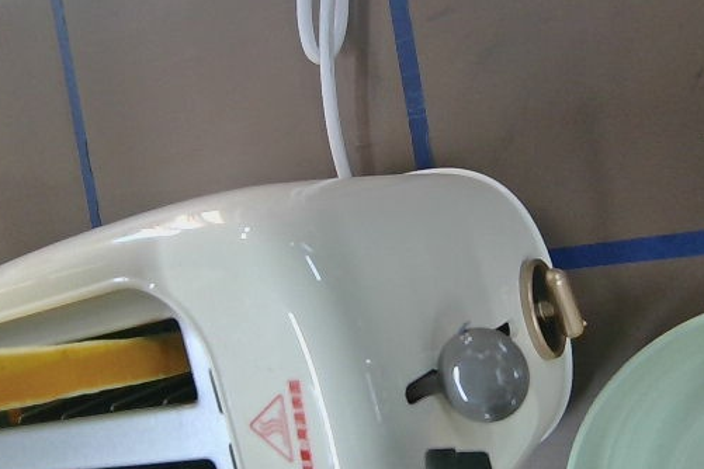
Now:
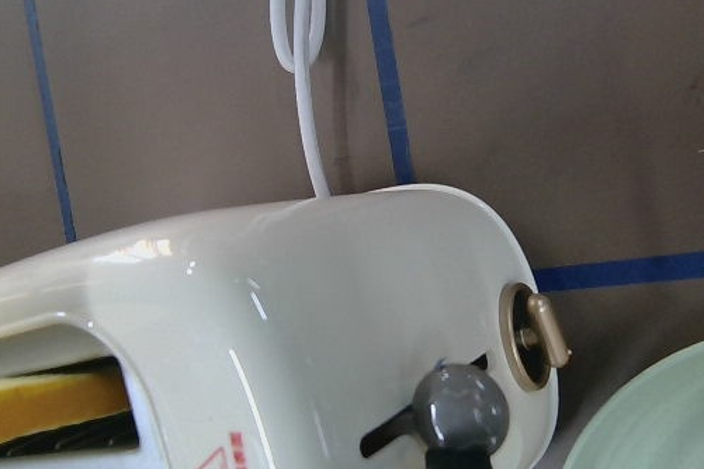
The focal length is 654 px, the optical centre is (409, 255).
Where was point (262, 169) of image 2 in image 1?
[285, 157]
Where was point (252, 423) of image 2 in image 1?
[307, 374]
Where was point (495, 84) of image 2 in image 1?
[511, 74]
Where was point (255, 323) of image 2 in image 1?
[310, 283]
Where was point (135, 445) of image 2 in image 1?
[193, 400]
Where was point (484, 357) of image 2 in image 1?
[506, 325]
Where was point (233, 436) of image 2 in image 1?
[292, 383]
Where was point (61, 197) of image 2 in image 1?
[86, 186]
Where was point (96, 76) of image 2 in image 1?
[122, 69]
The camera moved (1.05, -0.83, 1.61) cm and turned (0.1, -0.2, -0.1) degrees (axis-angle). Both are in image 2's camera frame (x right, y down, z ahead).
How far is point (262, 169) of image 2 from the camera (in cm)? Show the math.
Same point in image 1: (285, 157)
Lens distortion: small
Without the rotation = (285, 157) rotated by (-0.1, 0.2, 0.1) degrees = (288, 158)
Disparity in x = 288 − 262 = 26 px
Pixels from centre = 288 − 409 = -121 px
Depth = (focal length × move right − pixels from centre × move ahead) ÷ disparity = (654 × 1.05 − (-121) × 1.61) ÷ 26 = (686.7 − (-194.81)) ÷ 26 = 881.51 ÷ 26 = 33.9 cm
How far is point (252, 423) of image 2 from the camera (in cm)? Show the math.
Same point in image 1: (307, 374)
Lens distortion: small
Without the rotation = (307, 374) rotated by (-0.1, 0.2, 0.1) degrees = (309, 375)
Disparity in x = 309 − 252 = 57 px
Pixels from centre = 309 − 409 = -100 px
Depth = (focal length × move right − pixels from centre × move ahead) ÷ disparity = (654 × 1.05 − (-100) × 1.61) ÷ 57 = (686.7 − (-161)) ÷ 57 = 847.7 ÷ 57 = 14.9 cm
